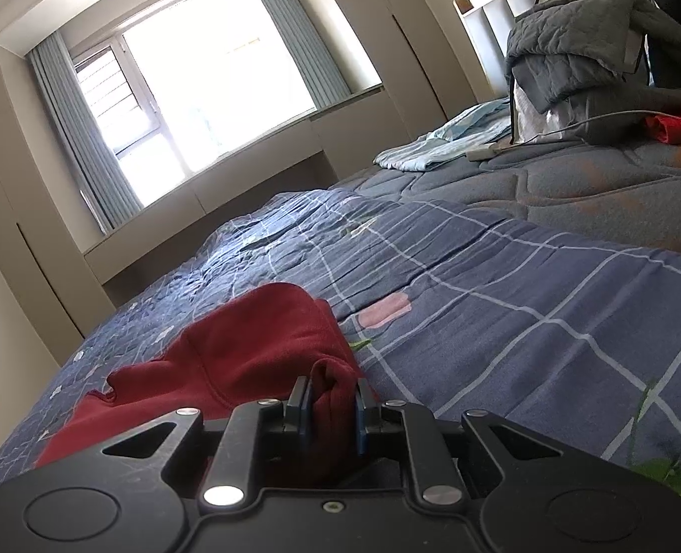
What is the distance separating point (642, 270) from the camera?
0.455ft

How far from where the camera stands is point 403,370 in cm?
18.7

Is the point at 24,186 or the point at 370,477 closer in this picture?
the point at 370,477

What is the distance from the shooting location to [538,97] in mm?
545

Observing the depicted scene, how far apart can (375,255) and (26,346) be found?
6.865ft

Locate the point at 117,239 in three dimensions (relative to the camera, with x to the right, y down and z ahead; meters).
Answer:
(-1.157, -0.208, 1.693)

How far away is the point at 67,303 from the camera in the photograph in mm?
1651

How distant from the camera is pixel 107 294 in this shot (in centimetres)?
174.1

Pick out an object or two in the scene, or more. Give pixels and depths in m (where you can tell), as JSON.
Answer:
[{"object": "grey mattress", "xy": [579, 184], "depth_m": 0.372}, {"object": "window", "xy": [190, 100]}, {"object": "grey quilted jacket", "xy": [594, 55], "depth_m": 0.382}, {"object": "quilt", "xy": [504, 314], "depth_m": 0.180}, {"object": "light blue cloth", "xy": [449, 138]}]

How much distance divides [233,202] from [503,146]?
1.506m

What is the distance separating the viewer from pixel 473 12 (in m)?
1.303

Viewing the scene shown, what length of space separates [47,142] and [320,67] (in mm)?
1816

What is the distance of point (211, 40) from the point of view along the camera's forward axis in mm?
2118

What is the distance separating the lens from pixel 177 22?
2028 mm

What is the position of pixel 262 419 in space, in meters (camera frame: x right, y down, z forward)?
(-0.020, 0.036, 0.089)

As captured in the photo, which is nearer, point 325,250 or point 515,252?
point 515,252

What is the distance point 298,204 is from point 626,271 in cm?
91.5

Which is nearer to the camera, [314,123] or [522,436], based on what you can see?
[522,436]
